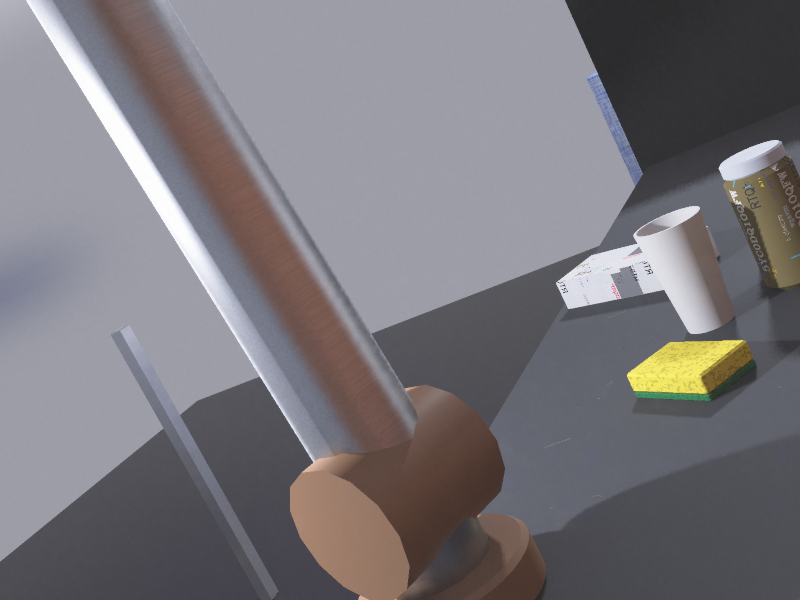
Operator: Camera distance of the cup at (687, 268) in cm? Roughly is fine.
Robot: 94 cm.
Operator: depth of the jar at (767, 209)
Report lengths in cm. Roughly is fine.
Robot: 94 cm.
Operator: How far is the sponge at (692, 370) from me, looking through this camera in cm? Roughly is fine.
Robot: 82 cm.
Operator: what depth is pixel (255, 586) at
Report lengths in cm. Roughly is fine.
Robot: 317 cm.
